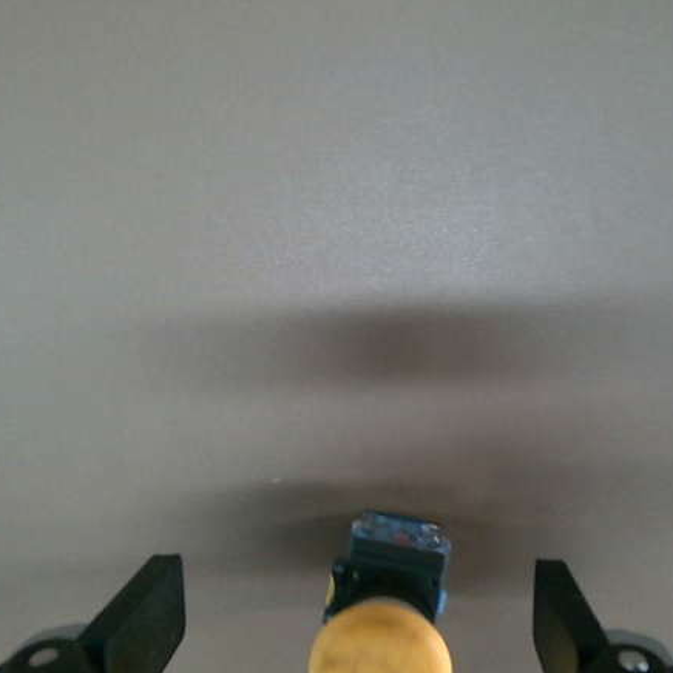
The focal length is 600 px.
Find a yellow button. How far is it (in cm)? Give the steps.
Position in the image: (380, 659)
Edge pixels: (311, 662), (451, 662)
Size in pixels = 451 - 311 = 140 px
Real size ≈ 3.8 cm
Distance = focal length × real size / size in pixels = 600 × 3.8 / 140 = 16.3 cm
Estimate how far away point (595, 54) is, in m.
0.211
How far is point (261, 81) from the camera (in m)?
0.216
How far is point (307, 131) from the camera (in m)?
0.218
